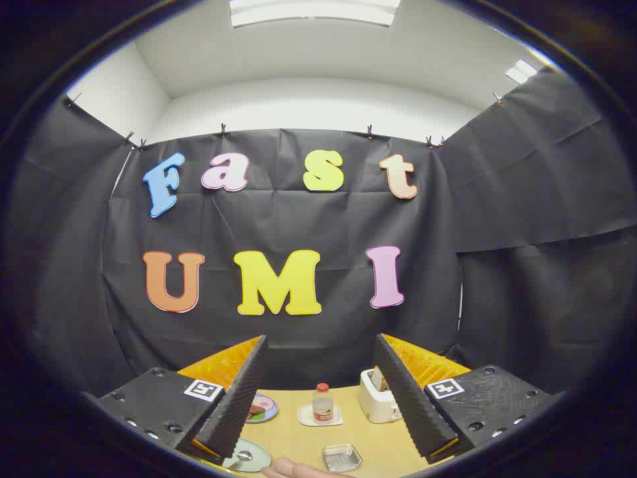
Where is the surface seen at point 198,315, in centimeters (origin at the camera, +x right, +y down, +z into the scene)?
(-50.6, 36.4, 74.0)

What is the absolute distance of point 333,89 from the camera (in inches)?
41.97

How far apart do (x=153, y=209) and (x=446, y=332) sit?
154.2 centimetres

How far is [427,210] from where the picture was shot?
904 millimetres

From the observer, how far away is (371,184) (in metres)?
0.943

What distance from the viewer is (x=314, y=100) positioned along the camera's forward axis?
1.043m

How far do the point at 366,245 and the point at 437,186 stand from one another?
52.1 cm

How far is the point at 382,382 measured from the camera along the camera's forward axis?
0.463 m

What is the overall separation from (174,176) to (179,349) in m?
0.941

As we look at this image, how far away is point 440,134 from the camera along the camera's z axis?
1045 mm

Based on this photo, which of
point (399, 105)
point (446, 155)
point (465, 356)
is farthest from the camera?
point (399, 105)

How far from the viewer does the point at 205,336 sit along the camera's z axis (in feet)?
2.377

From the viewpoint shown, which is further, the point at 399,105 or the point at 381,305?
the point at 399,105

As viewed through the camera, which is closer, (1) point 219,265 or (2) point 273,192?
(1) point 219,265

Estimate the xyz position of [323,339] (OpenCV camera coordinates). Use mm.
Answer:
(18, 468, 781)

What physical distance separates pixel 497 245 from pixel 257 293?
3.202 feet

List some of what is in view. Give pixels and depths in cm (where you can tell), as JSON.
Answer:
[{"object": "red cap", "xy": [323, 388], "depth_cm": 40.6}, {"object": "pale plate", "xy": [251, 457]}, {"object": "wooden table", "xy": [369, 445]}, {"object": "small metal tray", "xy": [342, 456]}, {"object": "colourful dish", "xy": [261, 408]}, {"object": "white toaster", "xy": [377, 396], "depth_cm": 39.5}]

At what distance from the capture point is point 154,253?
754 millimetres
